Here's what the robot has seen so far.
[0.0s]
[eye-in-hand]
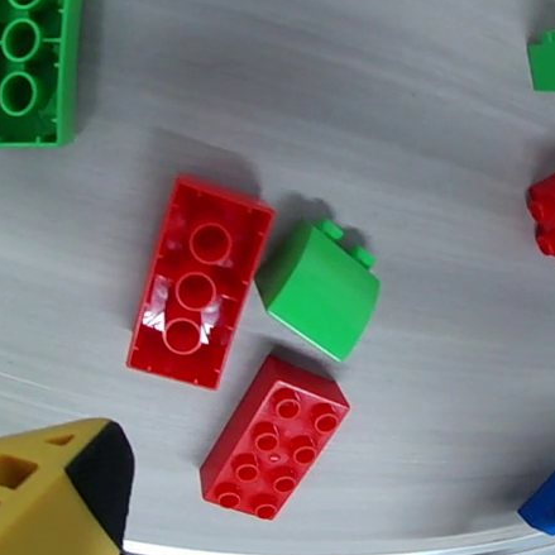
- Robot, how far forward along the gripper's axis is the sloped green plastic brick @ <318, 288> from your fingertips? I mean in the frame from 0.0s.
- 8 centimeters
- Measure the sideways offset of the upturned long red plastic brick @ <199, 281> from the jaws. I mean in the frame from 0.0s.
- 5 centimeters left
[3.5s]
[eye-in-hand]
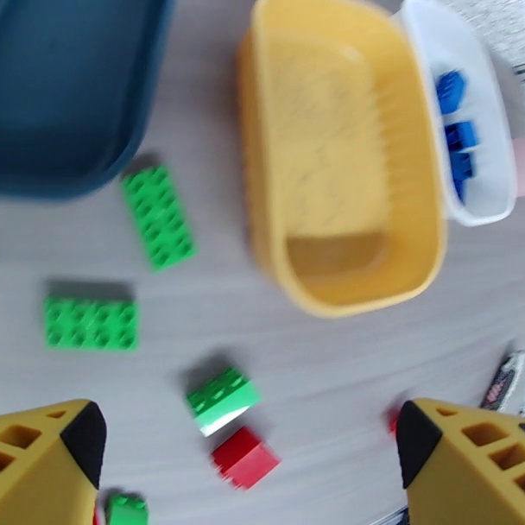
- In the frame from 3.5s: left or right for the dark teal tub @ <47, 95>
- left
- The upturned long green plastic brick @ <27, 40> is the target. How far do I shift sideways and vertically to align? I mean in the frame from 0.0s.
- 10 centimeters left; 7 centimeters up
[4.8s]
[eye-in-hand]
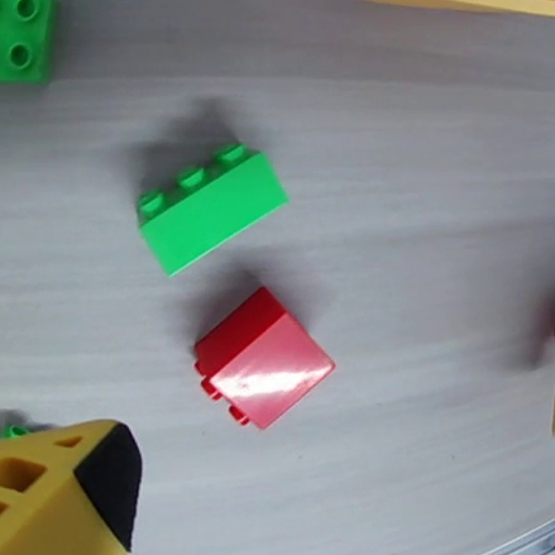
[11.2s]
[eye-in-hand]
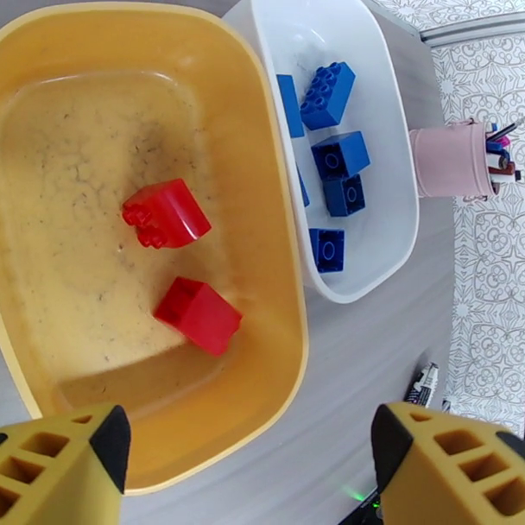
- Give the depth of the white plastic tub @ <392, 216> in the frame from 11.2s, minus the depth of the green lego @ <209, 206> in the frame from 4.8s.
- 15 centimeters
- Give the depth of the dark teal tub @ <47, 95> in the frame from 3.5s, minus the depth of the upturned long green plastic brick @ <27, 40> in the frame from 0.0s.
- 7 centimeters
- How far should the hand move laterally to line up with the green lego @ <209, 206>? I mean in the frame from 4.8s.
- 4 centimeters left
